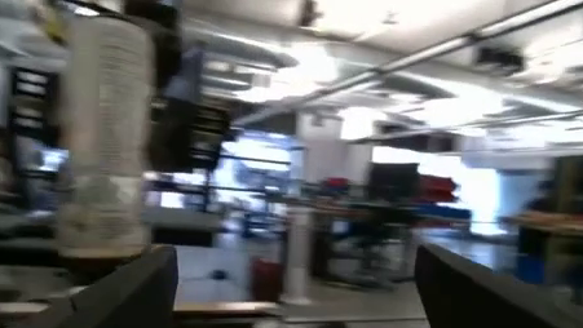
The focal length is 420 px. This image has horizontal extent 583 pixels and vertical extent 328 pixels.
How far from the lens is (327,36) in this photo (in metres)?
4.678

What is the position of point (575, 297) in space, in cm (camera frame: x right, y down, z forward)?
(205.6, 97.3, 311.7)

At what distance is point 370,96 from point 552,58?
1975 millimetres

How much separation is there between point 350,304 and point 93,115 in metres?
4.015

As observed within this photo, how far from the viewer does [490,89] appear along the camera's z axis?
529.2cm

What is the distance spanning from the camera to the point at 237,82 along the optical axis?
5.391 meters

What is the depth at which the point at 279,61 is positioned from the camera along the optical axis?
4719mm

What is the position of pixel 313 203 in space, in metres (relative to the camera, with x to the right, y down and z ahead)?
(0.271, 0.510, 5.415)

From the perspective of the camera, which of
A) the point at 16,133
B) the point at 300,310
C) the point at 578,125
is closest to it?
the point at 16,133

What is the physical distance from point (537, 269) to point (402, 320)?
4.053 ft

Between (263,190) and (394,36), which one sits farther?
(263,190)

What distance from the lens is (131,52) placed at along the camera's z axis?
30.3 cm

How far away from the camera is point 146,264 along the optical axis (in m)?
0.090

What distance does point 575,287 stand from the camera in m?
3.121

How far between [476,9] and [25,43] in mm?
4683

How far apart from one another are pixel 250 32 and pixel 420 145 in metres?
2.639

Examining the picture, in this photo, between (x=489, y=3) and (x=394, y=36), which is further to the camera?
(x=394, y=36)

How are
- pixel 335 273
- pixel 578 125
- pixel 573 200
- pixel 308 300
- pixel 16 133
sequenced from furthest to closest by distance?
pixel 578 125 → pixel 335 273 → pixel 308 300 → pixel 573 200 → pixel 16 133

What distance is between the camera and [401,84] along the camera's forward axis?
526.1 centimetres

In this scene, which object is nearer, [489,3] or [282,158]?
[489,3]

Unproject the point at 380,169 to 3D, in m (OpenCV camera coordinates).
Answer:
(1.008, 0.073, 4.897)

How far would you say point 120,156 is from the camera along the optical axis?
0.893 feet

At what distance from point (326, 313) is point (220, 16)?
121.68 inches
